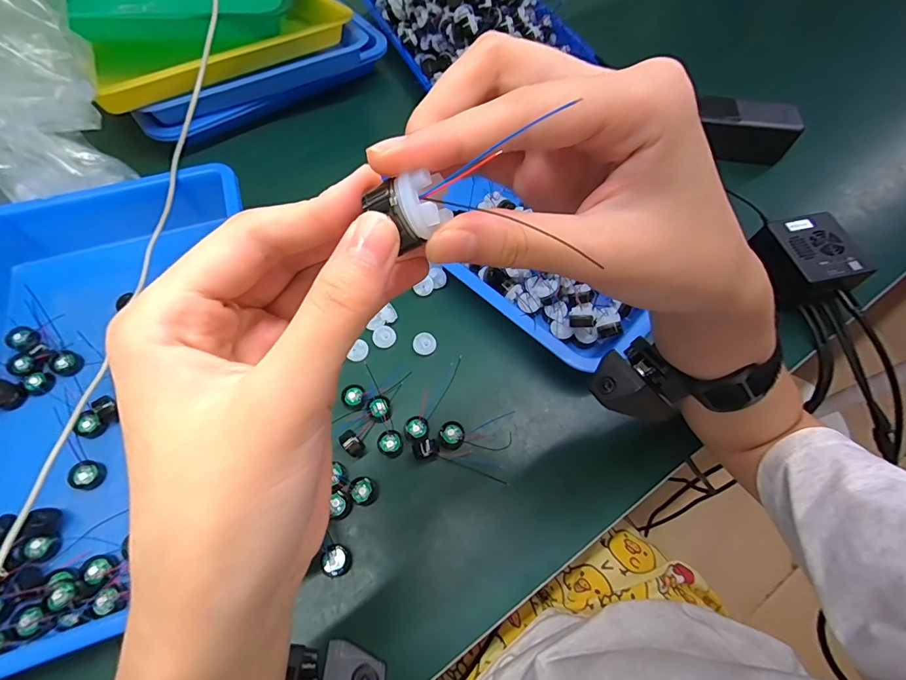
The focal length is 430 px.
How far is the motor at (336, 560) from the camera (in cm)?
31.3
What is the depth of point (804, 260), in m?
0.401
